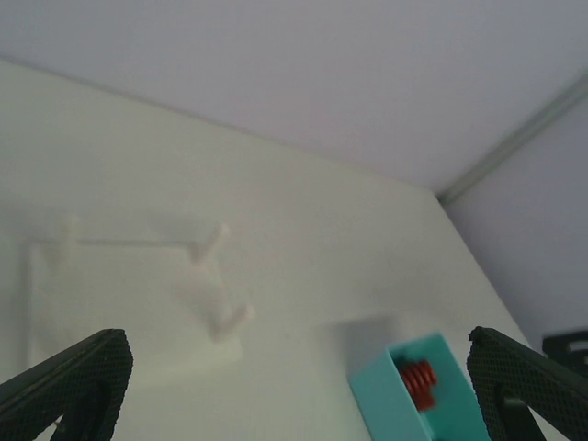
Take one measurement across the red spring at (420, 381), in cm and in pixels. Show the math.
Physical size ≈ 4.9 cm
Opposite edges: (411, 363), (433, 405)
Apparent size = √((433 − 411)² + (405 − 363)²) = 47 px
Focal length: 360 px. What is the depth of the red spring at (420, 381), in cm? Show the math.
Depth = focal length × physical size ÷ apparent size = 360 × 4.9 ÷ 47 = 37.5 cm
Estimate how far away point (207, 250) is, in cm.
34.3
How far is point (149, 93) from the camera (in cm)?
47.0
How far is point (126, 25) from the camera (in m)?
0.40
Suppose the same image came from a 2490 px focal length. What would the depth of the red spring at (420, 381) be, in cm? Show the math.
Depth = focal length × physical size ÷ apparent size = 2490 × 4.9 ÷ 47 = 259.6 cm
